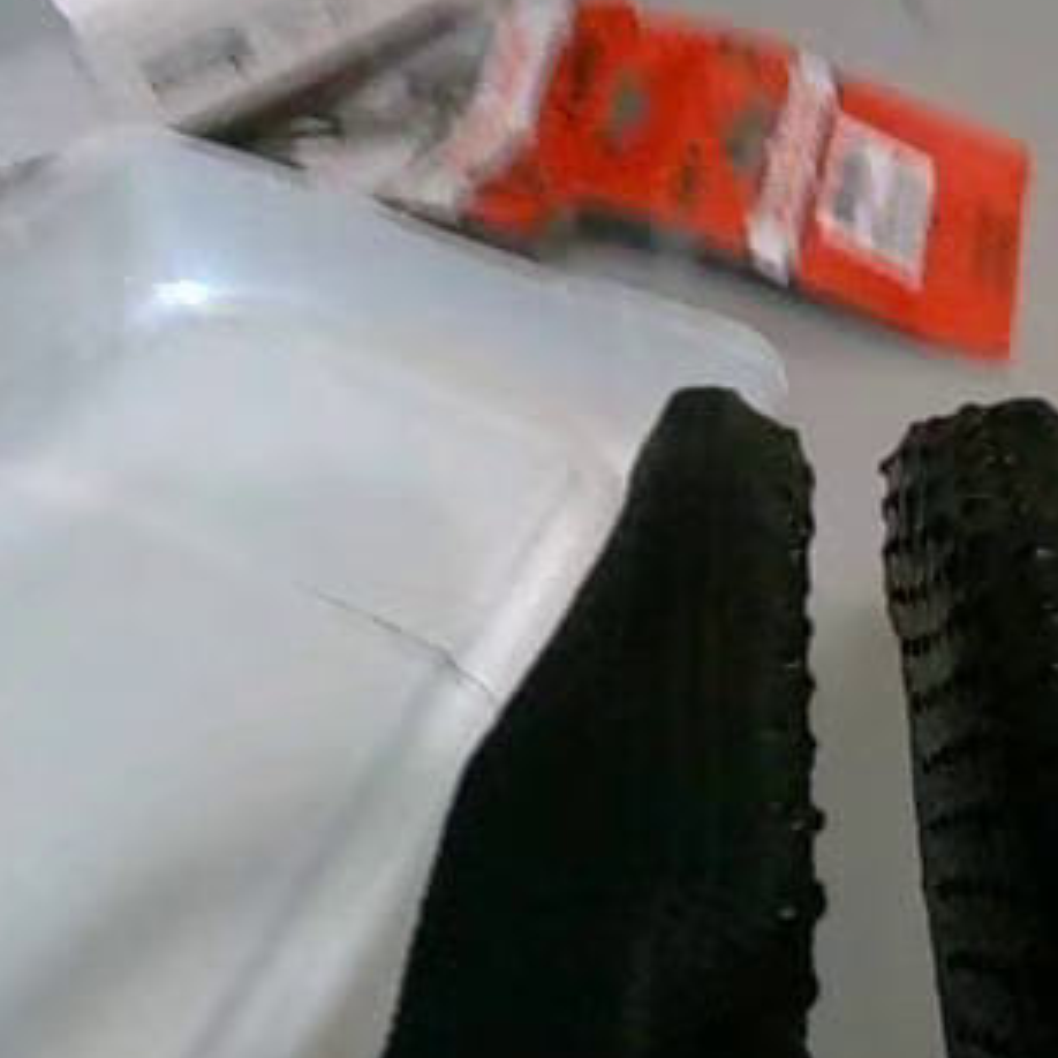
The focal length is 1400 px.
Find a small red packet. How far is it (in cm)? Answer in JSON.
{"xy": [866, 202], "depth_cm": 24.0}
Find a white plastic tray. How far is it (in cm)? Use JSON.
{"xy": [84, 634], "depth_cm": 16.1}
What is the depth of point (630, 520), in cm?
8.3
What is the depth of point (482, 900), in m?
0.06
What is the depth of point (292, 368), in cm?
18.4
